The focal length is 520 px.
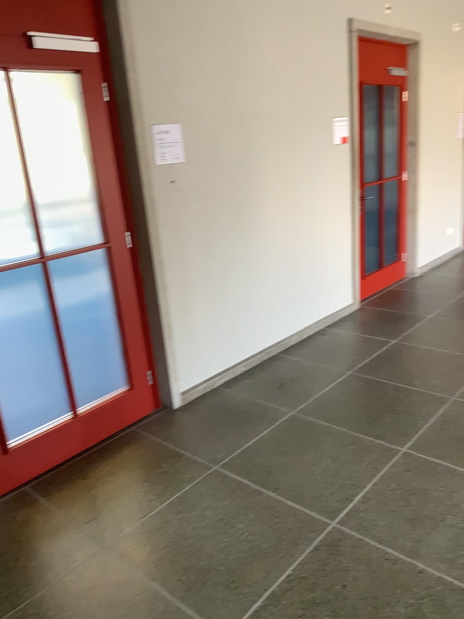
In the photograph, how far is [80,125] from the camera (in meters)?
2.63

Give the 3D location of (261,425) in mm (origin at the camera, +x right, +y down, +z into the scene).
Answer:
(174, 710, 2982)

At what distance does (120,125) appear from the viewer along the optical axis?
2.78 metres

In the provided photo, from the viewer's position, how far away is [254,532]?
7.05ft

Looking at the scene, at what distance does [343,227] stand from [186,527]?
10.2 ft

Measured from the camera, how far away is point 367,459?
2578 mm

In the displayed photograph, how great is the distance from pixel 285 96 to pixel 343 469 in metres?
2.60

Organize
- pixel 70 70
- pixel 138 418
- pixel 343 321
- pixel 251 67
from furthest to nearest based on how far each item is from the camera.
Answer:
pixel 343 321
pixel 251 67
pixel 138 418
pixel 70 70

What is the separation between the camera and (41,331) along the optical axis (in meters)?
2.68

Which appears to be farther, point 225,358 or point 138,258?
point 225,358

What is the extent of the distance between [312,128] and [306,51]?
1.81 feet

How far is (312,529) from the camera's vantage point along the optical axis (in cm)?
214

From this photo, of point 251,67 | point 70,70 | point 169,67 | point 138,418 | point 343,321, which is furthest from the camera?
point 343,321

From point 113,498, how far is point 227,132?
227 cm

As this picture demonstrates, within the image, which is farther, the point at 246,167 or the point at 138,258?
the point at 246,167

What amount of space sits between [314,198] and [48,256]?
7.67 ft

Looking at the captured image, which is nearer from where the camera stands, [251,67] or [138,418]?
[138,418]

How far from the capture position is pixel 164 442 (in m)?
2.88

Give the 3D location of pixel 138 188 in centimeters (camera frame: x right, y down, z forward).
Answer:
(-52, -64, 289)

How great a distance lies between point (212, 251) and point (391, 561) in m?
2.08

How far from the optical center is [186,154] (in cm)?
311

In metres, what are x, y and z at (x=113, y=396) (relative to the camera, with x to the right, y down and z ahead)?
(-0.69, 0.55, 3.04)

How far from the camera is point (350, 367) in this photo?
365 cm
